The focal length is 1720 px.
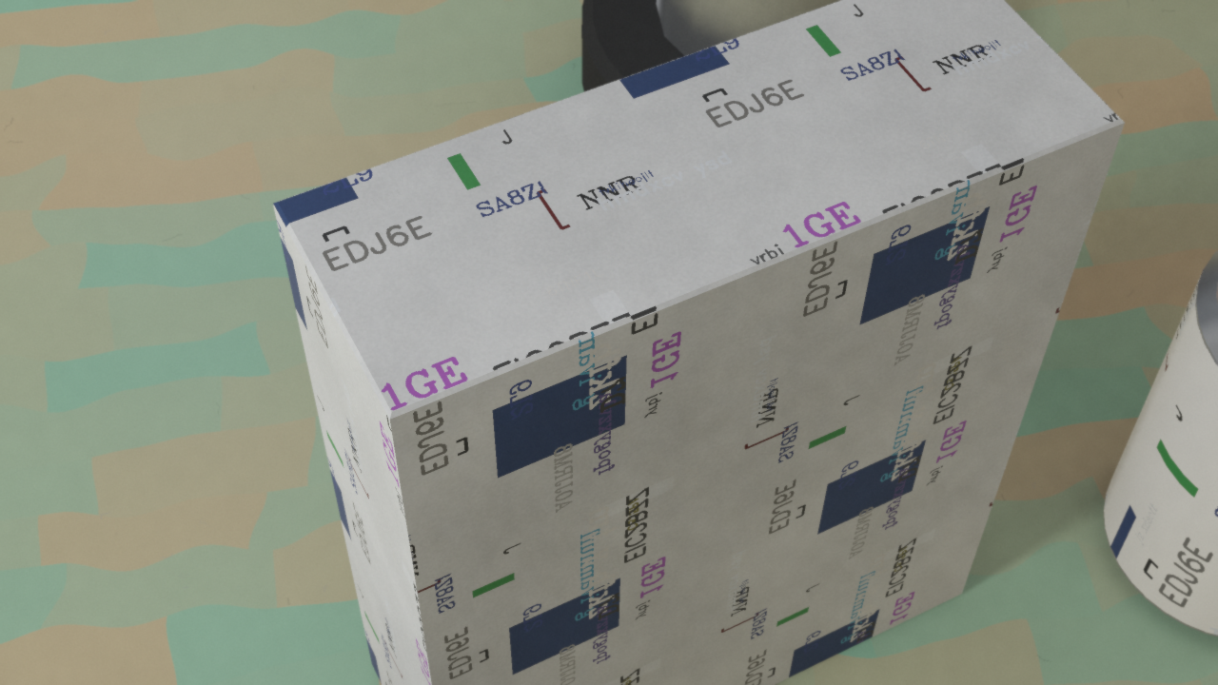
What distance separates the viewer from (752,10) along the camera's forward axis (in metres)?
0.573

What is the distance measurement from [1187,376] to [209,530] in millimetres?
288

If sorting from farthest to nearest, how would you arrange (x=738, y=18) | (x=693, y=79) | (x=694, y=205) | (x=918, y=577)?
(x=738, y=18)
(x=918, y=577)
(x=693, y=79)
(x=694, y=205)

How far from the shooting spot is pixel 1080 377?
1.853 ft

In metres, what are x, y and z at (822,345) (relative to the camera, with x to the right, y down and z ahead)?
(0.045, 0.001, 0.365)

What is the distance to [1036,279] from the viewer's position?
390 mm

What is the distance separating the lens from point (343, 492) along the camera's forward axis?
40.9cm

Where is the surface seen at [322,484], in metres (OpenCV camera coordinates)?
(-0.090, 0.044, 0.536)

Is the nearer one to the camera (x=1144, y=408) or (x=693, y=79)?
(x=693, y=79)

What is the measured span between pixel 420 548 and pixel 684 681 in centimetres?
13.8

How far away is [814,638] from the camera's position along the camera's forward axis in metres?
0.484

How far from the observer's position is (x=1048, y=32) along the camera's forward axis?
667 mm

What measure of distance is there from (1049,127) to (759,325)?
0.242 feet

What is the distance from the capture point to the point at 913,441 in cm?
42.1

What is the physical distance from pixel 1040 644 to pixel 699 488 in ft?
0.554

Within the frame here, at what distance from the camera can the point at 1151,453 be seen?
48.1cm

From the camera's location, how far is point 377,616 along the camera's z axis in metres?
0.441

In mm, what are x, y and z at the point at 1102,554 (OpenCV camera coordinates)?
(150, 65, 524)

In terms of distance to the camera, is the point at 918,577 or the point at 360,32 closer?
the point at 918,577

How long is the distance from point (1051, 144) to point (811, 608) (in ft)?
0.540

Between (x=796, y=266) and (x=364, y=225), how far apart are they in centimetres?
8.5

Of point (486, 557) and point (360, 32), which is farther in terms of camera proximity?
point (360, 32)

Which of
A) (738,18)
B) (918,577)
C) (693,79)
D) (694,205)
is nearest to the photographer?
(694,205)
